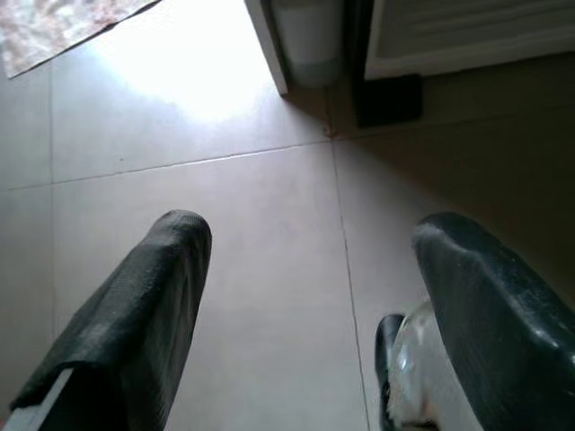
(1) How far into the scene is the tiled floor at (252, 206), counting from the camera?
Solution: 663 millimeters
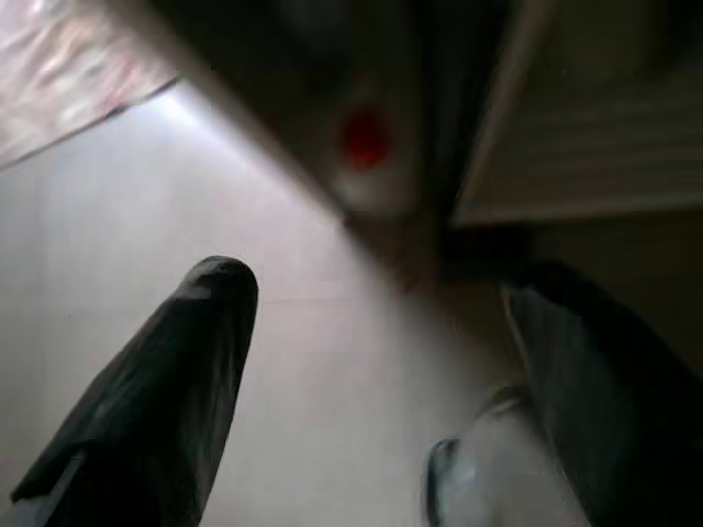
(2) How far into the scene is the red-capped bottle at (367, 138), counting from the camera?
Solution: 345 millimeters
